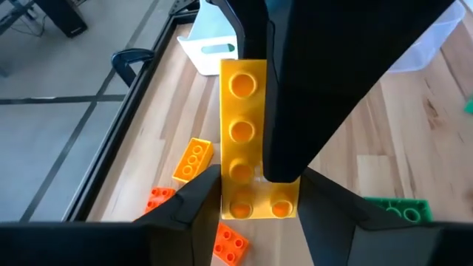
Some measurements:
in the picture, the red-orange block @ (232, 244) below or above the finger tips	Below
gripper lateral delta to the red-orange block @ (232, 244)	Left: 17mm
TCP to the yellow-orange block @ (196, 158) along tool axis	201mm
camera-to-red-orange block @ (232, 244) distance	257mm
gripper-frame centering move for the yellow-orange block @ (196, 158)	Left: 68mm, then down: 86mm
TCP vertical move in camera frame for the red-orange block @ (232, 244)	Down
